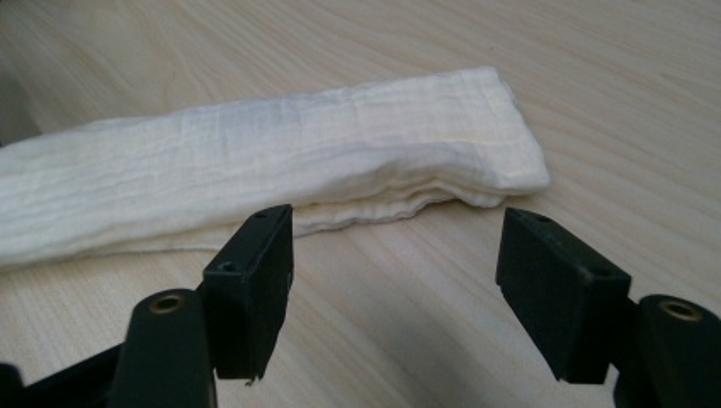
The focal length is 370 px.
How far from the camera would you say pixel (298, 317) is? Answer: It's 5.5 in away.
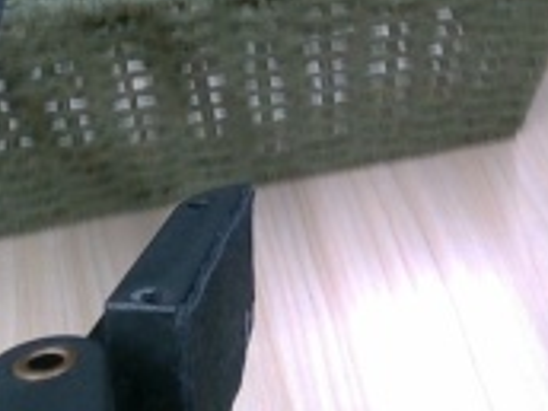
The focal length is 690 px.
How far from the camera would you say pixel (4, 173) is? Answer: It's 11.7 in away.
